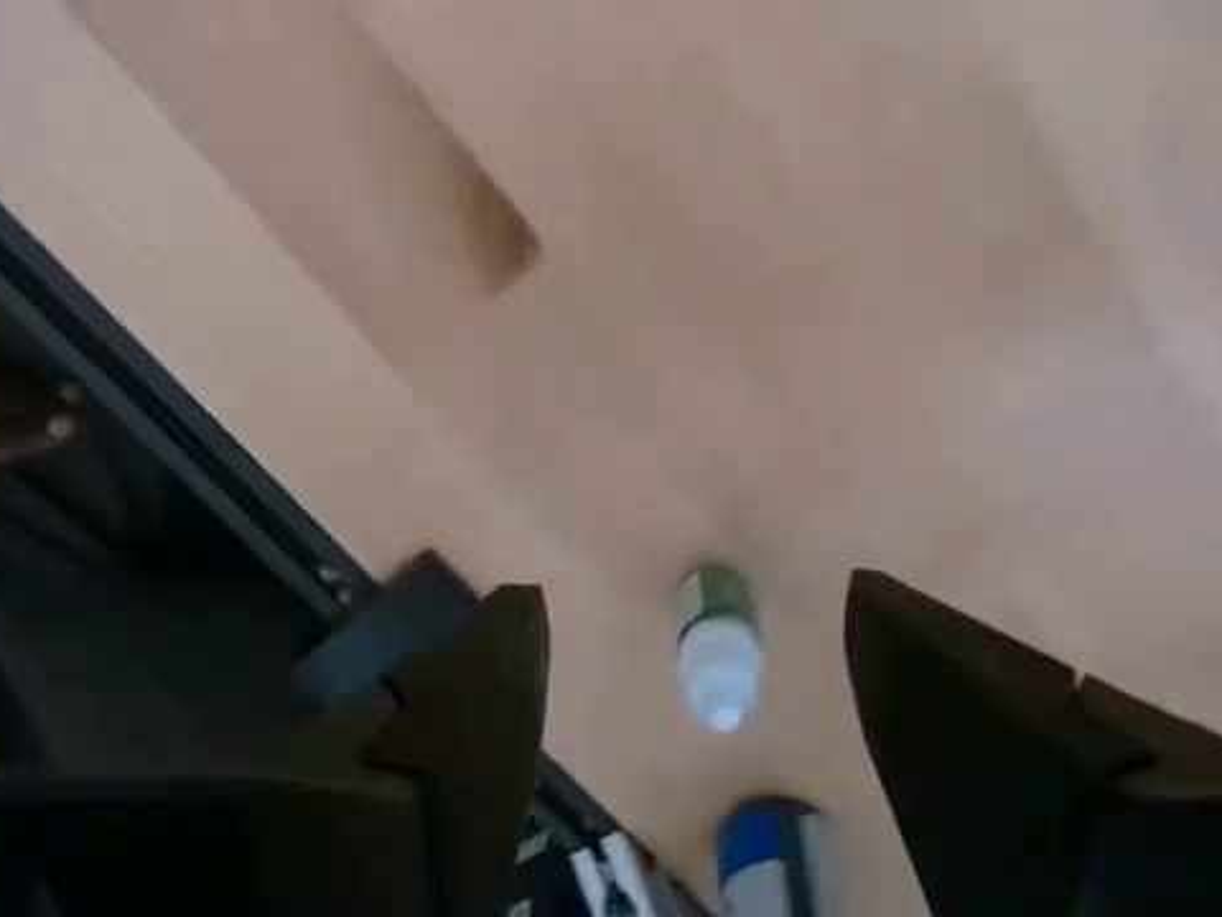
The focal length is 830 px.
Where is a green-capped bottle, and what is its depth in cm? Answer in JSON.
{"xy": [719, 650], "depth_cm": 17.7}
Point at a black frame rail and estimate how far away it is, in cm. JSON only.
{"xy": [204, 462], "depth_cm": 19.8}
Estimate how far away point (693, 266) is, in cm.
18.0
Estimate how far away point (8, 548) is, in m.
0.22
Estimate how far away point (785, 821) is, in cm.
22.2
